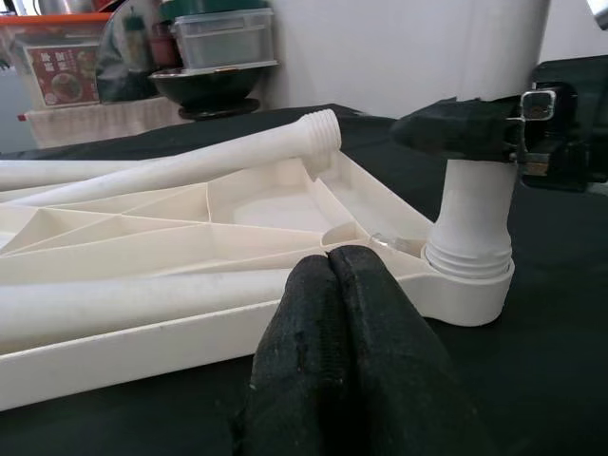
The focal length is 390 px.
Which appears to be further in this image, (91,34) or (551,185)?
(91,34)

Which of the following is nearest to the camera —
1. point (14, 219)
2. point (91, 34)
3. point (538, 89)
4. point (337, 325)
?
point (337, 325)

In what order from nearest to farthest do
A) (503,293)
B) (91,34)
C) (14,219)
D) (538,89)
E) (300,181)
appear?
(538,89)
(503,293)
(14,219)
(300,181)
(91,34)

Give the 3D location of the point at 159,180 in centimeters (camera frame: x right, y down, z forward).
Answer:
(-13.9, -4.4, 36.1)

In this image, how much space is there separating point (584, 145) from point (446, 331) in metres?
0.117

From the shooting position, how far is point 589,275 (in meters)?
0.256

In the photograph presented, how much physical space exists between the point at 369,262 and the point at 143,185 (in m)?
0.321

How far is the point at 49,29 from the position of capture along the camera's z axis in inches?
44.85

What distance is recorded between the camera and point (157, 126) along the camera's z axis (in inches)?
52.08

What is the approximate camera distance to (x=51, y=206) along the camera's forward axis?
0.324 metres

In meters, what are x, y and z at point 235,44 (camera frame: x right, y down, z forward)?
(-0.195, -0.495, 1.041)

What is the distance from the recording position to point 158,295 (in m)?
0.193

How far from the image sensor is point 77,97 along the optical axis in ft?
4.028

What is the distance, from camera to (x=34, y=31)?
1.129m

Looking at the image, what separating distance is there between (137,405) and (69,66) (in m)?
1.327

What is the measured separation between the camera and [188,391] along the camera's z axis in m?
0.186

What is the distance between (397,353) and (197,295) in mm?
153

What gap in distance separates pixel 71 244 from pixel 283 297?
24.2cm

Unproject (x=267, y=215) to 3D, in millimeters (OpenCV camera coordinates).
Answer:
(-36, -11, 350)

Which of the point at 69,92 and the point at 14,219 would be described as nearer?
the point at 14,219

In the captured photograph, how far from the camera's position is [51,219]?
306mm

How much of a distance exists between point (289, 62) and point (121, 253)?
3.043 feet

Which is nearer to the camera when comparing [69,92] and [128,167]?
[128,167]
